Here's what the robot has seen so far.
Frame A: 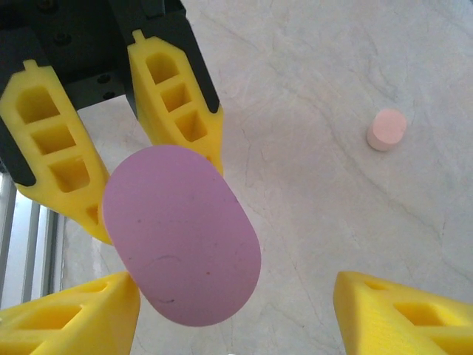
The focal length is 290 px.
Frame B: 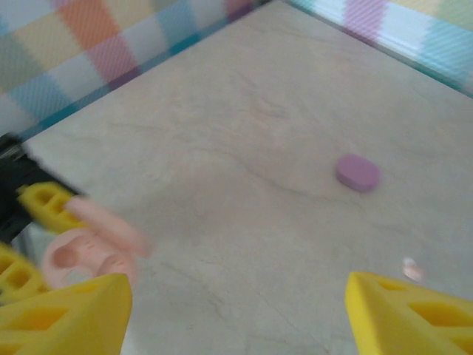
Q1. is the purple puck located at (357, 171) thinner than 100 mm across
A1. yes

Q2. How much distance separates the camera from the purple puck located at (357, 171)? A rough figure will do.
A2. That's 398 mm.

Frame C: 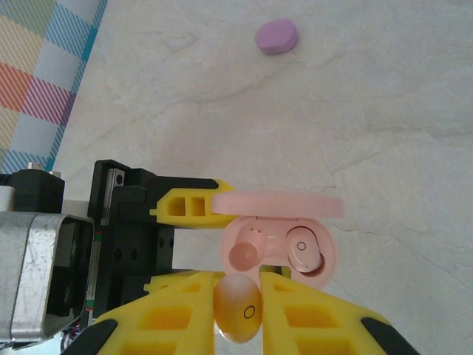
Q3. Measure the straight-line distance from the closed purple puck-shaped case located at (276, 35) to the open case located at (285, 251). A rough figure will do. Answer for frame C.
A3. About 352 mm.

